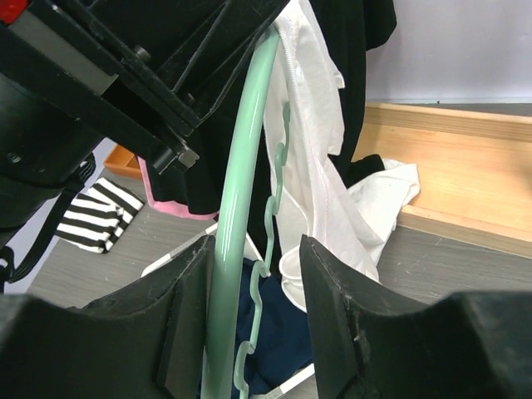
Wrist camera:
- Could you tell me how far to the left or right the green bar is from the fingers? Give it in cm. Digits only. Use signs: + is left.
= +1.4
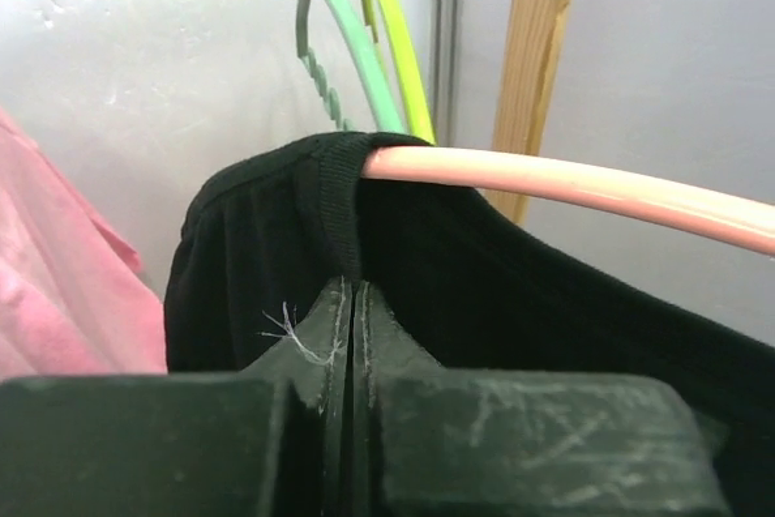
- Could you tell me how far to the left or right the t-shirt @ x=286, y=221 is from the fingers? Give it in cm. Digits only. Positive means left.
= +2.0
